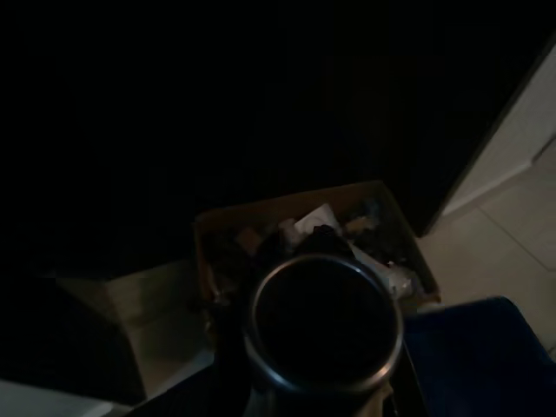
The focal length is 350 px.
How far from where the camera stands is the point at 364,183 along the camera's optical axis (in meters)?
0.744

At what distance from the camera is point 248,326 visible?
7.0 centimetres

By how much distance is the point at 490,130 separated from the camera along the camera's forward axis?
57.8 centimetres

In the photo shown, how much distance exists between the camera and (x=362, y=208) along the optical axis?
775mm

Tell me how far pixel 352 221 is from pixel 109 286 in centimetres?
55.8

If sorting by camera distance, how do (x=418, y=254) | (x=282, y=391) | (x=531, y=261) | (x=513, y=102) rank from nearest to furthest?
1. (x=282, y=391)
2. (x=513, y=102)
3. (x=418, y=254)
4. (x=531, y=261)

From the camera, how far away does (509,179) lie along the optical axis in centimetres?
90.8

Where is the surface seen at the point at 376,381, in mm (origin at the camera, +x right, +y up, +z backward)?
(18, -33, -65)

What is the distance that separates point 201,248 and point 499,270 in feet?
2.207

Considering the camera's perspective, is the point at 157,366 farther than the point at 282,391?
Yes

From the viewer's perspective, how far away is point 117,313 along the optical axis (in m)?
0.742

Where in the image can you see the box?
(260, 218)

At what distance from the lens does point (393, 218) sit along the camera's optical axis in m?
0.717

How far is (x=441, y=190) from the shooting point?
0.713m

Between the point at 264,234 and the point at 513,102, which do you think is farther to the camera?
the point at 264,234

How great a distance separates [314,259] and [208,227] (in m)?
0.656

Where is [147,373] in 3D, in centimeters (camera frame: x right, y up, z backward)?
(-26.1, -32.7, -67.6)

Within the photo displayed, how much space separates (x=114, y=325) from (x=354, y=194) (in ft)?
1.910
